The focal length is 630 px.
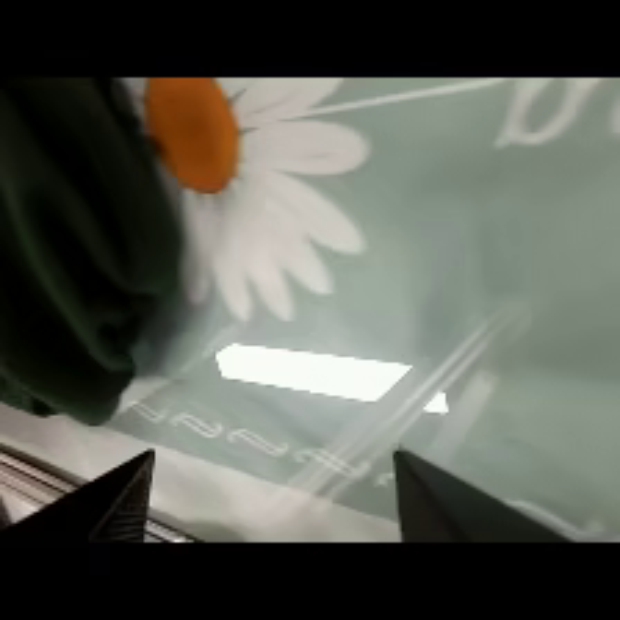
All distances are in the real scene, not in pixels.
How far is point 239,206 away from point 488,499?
4.62 inches

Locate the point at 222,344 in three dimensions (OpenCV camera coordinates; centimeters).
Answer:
(-1.9, 0.0, 25.4)

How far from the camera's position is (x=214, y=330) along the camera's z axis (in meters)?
0.253

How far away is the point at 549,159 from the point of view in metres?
0.141

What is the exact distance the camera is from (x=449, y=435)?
19.9 cm

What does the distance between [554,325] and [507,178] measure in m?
0.038

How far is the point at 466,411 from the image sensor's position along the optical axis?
19.0cm

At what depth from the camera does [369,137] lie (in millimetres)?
166

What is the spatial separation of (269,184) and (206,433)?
0.465 feet

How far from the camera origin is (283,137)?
0.183m

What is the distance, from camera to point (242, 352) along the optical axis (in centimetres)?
24.8

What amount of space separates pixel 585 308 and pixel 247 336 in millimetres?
122

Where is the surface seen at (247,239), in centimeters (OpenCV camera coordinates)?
(-0.7, -3.5, 21.4)

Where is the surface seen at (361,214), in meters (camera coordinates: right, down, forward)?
(0.026, -0.037, 0.179)

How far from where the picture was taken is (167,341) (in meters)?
0.280

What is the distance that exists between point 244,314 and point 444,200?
9.5 centimetres

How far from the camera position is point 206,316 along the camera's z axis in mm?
252
